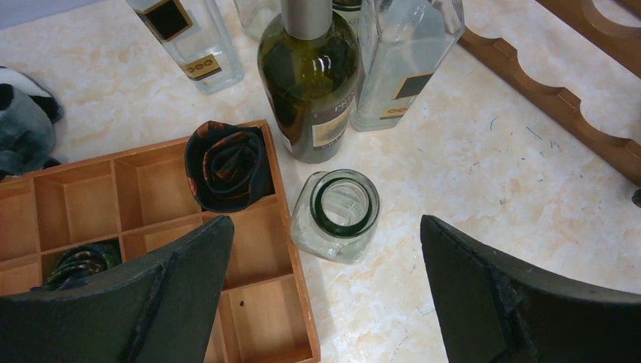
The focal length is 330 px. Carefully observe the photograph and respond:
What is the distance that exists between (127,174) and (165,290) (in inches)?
13.42

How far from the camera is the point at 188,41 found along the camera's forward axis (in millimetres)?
313

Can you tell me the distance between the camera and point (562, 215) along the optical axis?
399 millimetres

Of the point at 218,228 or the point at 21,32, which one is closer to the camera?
the point at 218,228

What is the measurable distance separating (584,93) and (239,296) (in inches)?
20.17

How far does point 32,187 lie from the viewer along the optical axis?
0.344m

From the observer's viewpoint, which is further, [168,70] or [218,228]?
[168,70]

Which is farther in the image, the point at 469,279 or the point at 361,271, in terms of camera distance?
the point at 361,271

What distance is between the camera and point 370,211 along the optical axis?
139 millimetres

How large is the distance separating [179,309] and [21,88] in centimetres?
44.8

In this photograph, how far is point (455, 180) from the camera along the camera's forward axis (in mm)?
405

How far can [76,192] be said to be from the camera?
1.268 ft

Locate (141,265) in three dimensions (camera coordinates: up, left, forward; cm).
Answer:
(-2.3, 5.0, 8.8)

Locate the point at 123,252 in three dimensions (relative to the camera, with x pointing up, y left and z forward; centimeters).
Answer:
(-7.4, 20.9, 33.4)

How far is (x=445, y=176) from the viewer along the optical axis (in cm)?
40.6

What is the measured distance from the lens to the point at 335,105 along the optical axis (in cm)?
24.2

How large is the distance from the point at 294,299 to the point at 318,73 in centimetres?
26.0

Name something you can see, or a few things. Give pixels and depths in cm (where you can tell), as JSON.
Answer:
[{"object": "compartment tray", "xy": [291, 250]}, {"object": "green bottle", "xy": [310, 84], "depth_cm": 21.6}]
